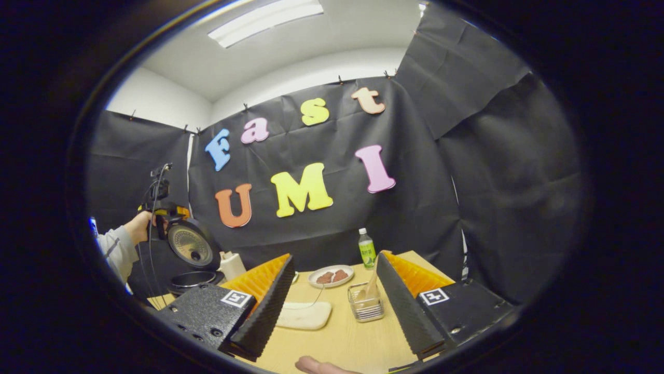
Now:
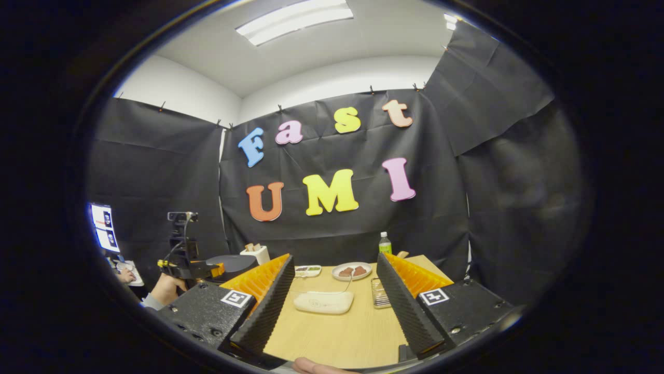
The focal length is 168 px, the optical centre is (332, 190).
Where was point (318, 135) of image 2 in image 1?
[284, 130]
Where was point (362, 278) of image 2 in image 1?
[342, 284]
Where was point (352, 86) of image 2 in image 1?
[320, 79]
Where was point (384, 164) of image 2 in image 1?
[357, 153]
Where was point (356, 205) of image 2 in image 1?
[330, 202]
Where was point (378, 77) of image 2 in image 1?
[348, 68]
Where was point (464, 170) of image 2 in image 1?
[446, 153]
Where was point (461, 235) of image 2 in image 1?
[453, 224]
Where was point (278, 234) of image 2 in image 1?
[250, 239]
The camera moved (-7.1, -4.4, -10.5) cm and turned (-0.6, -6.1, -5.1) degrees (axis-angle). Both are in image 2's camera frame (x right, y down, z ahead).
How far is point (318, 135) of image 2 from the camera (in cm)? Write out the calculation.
Match in image 1: (284, 130)
Lens distortion: too large to triangulate
Depth ≈ 122.9 cm
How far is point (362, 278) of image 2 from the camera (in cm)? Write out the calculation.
Match in image 1: (342, 284)
Lens distortion: too large to triangulate
Depth ≈ 66.5 cm
